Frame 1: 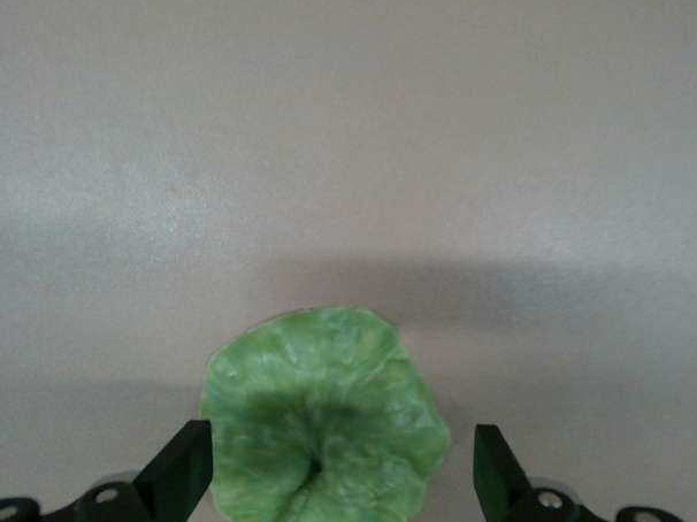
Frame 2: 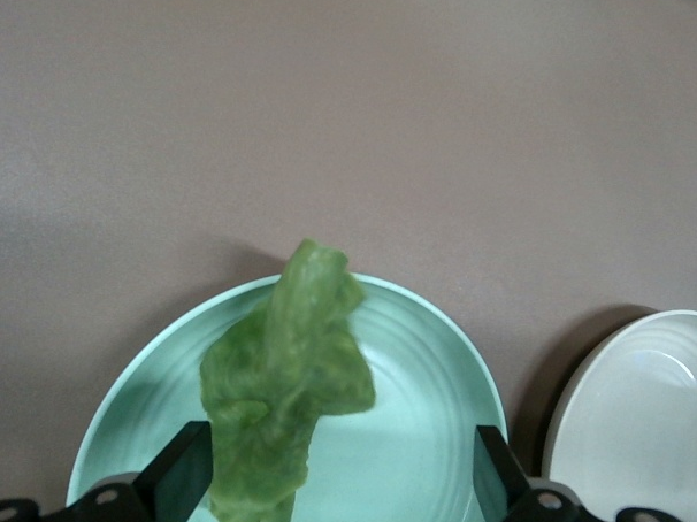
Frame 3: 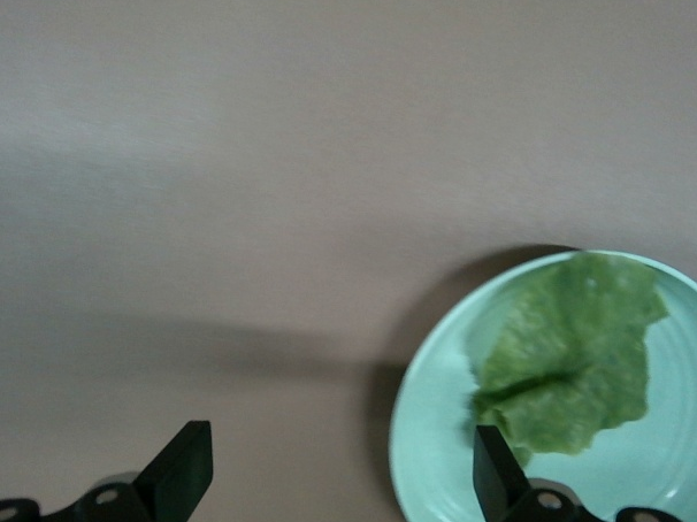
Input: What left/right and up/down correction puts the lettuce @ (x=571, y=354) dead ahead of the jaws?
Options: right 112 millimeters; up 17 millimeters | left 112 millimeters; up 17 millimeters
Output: right 112 millimeters; up 17 millimeters
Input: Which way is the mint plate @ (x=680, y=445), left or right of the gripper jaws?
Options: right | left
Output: right
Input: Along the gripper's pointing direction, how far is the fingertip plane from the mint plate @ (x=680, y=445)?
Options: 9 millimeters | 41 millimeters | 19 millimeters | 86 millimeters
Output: 86 millimeters
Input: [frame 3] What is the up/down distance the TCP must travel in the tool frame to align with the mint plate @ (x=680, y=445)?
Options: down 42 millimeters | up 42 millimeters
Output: down 42 millimeters
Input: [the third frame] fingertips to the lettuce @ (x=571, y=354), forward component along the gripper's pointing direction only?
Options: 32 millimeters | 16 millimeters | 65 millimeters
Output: 65 millimeters
